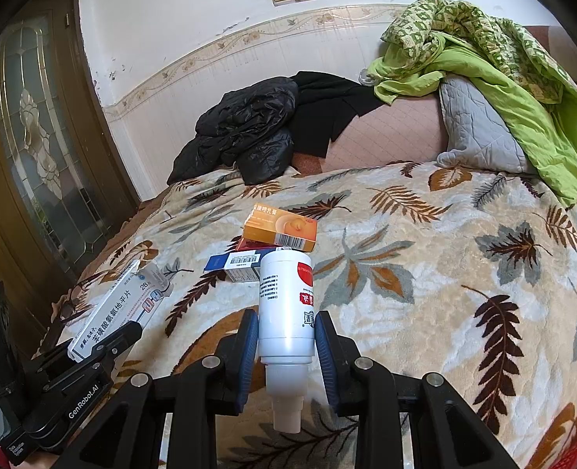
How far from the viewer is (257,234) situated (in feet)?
1.094

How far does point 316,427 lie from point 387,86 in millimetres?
793

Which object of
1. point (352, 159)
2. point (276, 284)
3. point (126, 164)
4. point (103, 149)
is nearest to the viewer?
point (276, 284)

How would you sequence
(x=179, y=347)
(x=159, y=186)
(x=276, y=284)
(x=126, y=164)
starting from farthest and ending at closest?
(x=159, y=186) → (x=126, y=164) → (x=179, y=347) → (x=276, y=284)

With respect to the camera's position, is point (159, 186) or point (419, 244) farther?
point (159, 186)

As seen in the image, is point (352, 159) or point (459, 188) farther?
point (352, 159)

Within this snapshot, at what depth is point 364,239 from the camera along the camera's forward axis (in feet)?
1.099

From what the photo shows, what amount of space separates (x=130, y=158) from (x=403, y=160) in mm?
1248

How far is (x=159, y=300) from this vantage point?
0.202 meters

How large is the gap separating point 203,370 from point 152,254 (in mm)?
475

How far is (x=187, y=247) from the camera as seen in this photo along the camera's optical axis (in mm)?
402

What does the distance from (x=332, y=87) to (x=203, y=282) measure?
2.349 feet

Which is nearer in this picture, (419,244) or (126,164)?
(419,244)

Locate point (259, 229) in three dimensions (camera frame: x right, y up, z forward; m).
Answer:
(-0.040, 0.008, 0.330)

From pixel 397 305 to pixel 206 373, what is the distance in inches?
8.46

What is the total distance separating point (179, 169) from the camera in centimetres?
79.1

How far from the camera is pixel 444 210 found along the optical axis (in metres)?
0.348

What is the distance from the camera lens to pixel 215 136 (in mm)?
706

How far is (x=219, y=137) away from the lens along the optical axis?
0.695m

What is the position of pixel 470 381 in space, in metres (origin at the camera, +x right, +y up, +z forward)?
(0.154, -0.117, 0.127)

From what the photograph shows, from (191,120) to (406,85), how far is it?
2.875ft

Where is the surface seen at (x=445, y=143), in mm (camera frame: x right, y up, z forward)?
(458, 278, 557)

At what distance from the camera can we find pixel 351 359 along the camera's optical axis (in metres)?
0.079
